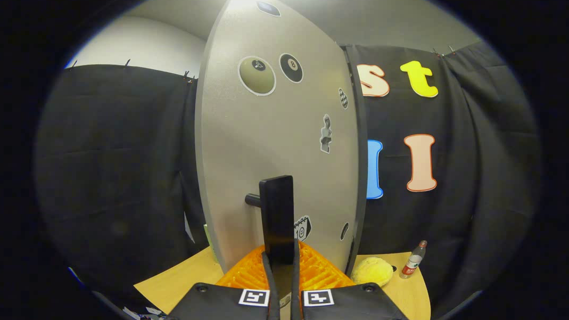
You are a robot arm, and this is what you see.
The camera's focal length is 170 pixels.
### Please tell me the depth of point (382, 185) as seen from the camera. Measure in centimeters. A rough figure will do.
~65 centimeters.

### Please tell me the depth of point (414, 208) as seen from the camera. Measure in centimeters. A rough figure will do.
~60 centimeters.

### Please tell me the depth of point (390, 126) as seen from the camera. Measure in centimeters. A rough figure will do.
~64 centimeters.

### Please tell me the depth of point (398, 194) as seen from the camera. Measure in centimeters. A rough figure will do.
~63 centimeters.

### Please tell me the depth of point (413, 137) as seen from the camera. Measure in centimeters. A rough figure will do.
~60 centimeters.

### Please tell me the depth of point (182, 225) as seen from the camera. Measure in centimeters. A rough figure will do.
~83 centimeters.

